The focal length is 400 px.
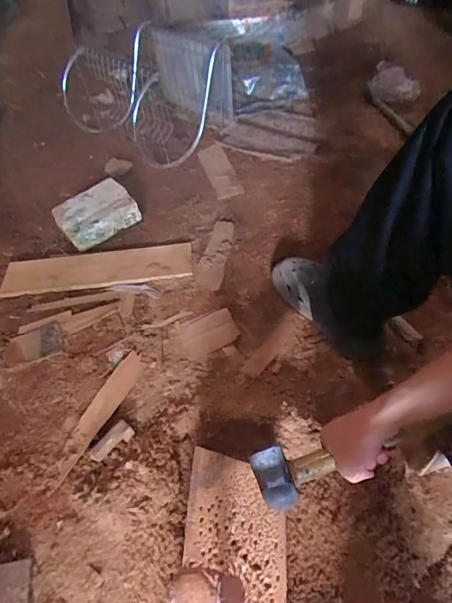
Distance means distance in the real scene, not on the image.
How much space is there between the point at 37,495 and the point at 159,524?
0.199 m

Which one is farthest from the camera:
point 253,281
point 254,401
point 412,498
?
point 253,281

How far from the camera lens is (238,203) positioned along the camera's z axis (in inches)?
40.74

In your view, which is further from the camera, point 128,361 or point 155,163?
point 155,163

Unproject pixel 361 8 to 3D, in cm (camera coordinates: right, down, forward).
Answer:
(65.2, -140.4, 194.2)

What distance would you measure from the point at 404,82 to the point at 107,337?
4.591 feet

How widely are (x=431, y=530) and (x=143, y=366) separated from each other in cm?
50.9

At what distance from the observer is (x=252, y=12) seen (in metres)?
1.793

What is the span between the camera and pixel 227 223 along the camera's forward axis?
991 millimetres

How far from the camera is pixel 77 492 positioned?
606mm

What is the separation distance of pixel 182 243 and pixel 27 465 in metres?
0.530

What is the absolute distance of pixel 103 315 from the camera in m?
0.811

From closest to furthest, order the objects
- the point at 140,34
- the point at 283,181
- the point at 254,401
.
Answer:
1. the point at 254,401
2. the point at 283,181
3. the point at 140,34

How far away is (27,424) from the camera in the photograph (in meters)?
0.697

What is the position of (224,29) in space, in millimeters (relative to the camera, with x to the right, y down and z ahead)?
(-9, -1248, 1860)

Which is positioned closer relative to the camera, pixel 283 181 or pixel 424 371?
pixel 424 371

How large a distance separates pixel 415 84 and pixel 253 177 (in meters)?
0.846

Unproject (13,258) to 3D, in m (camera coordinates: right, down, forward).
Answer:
(-0.508, -0.103, 0.965)

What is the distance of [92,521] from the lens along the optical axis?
0.566 m

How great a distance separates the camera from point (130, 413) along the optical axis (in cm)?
68.5

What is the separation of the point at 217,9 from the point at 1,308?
5.438 ft

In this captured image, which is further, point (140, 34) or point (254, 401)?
point (140, 34)

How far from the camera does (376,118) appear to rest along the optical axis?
141.6cm
